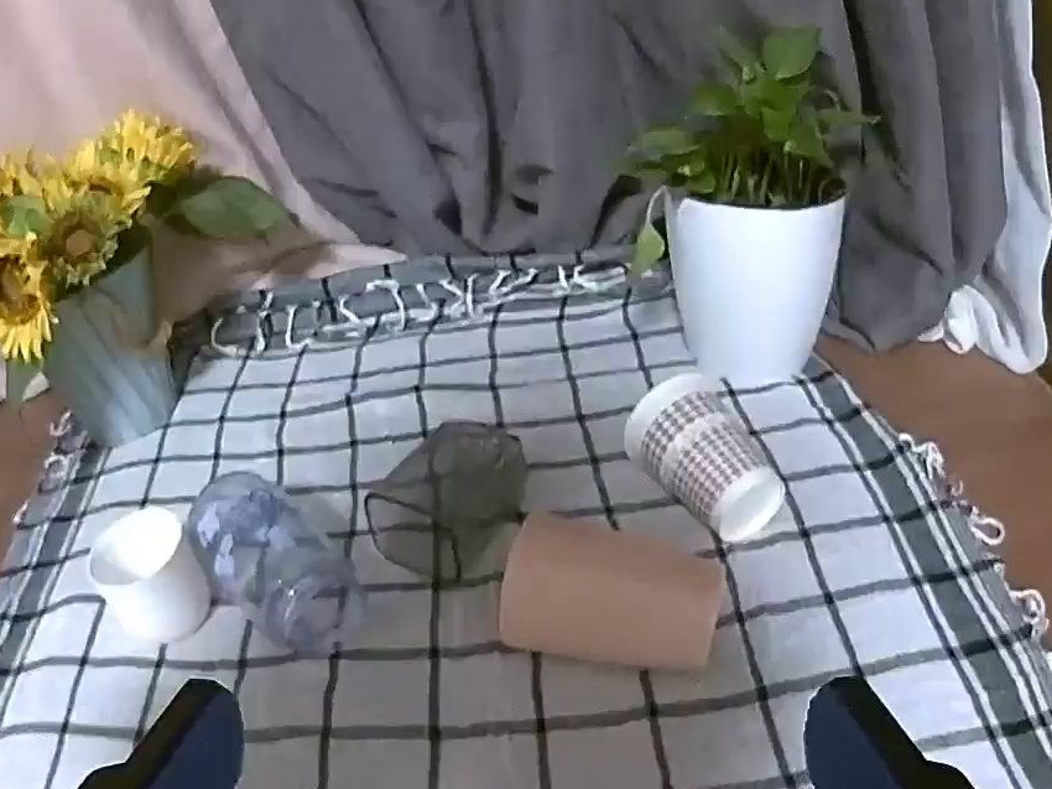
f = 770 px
1. If this photo were rotated 180 degrees, which would then sit nearer the bottom edge, the patterned paper cup at pixel [680, 436] or the white cup at pixel [142, 565]?
the patterned paper cup
2. After a horizontal flip of the image, would the patterned paper cup at pixel [680, 436] sit on the right side of the white cup at pixel [142, 565]?
no
3. In a mirror-image copy of this picture, where would the white potted plant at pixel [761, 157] be relative to the white cup at pixel [142, 565]: left or right?
left
4. If this photo were printed on thin paper and viewed from the back against a light, which side would the white potted plant be on, right or left?
left
